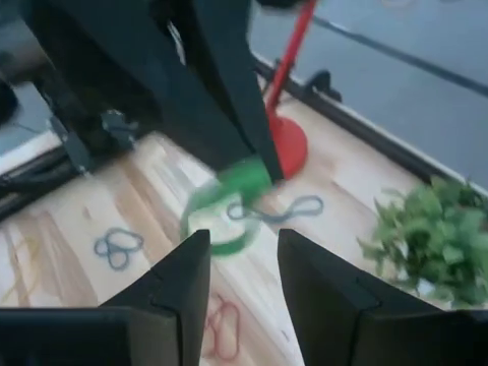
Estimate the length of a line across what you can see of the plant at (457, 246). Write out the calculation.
Physical size ≈ 11.2 cm
Edge pixels: (438, 299), (478, 194)
Size in the image = √((478 - 438)² + (299 - 194)²) = 112 px
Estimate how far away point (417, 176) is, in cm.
50.0
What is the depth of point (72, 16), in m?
0.085
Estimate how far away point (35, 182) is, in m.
0.597
